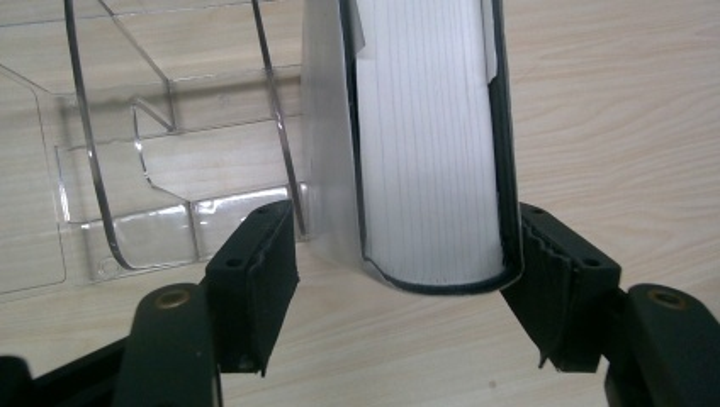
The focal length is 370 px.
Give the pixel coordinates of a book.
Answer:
(425, 153)

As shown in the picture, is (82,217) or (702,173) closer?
(82,217)

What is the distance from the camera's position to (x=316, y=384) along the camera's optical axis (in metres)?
0.282

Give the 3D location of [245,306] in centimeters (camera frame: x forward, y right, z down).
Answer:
(7.0, -2.2, 2.0)

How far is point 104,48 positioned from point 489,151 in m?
0.303

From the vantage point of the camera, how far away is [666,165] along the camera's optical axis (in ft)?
1.153

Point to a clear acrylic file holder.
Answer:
[153,170]

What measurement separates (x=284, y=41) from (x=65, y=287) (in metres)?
0.245

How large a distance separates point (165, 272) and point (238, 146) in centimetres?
10.8

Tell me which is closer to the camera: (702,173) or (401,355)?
(401,355)

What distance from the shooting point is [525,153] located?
328mm

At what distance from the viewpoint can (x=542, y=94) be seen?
33.6cm

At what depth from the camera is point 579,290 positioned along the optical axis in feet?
0.228

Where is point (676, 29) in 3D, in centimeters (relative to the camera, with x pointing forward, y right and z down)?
(36.7, 31.7, -17.5)

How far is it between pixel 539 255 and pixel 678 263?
37.2 centimetres

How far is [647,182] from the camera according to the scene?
34.6 centimetres

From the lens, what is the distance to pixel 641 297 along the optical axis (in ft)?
0.212

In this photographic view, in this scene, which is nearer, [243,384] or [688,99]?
[243,384]

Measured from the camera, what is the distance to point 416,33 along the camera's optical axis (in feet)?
0.328
